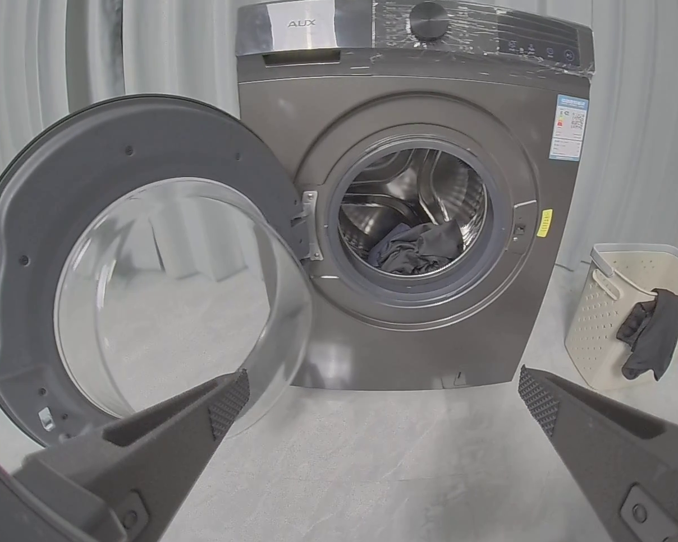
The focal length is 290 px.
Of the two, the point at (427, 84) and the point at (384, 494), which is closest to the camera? the point at (427, 84)
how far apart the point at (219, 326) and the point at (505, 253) 911 millimetres
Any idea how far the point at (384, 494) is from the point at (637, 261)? 958 millimetres
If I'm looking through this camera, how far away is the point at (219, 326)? 994 millimetres
